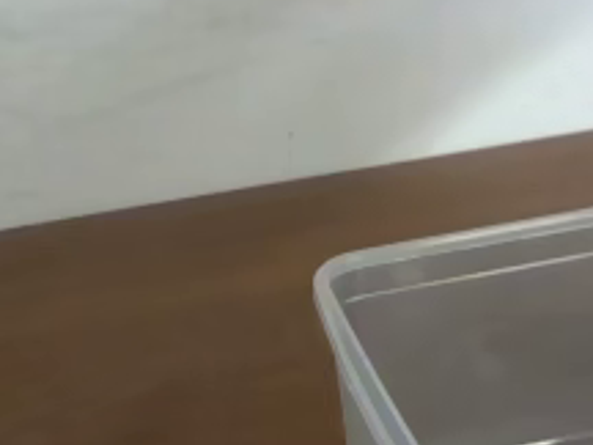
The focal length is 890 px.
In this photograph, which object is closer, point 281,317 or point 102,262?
point 281,317

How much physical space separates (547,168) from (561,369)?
29.5 centimetres

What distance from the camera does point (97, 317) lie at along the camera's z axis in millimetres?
492

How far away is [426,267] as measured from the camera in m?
0.325

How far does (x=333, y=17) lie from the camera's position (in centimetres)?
61.5

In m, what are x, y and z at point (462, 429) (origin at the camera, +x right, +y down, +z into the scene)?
(0.065, 0.083, 0.359)

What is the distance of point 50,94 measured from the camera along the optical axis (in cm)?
58.6

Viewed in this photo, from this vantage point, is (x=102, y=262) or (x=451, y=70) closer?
(x=102, y=262)

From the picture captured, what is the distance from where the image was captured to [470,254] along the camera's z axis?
1.077 ft

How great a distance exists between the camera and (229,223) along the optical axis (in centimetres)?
59.1

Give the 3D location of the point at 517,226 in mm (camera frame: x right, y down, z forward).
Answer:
(77, 2, 334)

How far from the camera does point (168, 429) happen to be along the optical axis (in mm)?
394

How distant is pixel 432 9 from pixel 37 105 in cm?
27.1

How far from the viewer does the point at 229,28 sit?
600mm

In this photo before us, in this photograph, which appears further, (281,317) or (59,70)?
(59,70)

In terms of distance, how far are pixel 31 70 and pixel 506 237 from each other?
0.364 metres

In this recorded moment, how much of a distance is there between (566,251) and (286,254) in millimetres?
229

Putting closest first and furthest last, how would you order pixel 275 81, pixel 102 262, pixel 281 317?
pixel 281 317, pixel 102 262, pixel 275 81

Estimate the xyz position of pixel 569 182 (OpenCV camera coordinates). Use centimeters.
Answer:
(17.3, -2.4, 61.2)

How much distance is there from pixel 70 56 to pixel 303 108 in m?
0.163

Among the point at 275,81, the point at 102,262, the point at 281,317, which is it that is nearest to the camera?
the point at 281,317

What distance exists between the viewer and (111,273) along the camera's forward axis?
0.536 metres

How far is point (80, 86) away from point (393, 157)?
22.8 cm
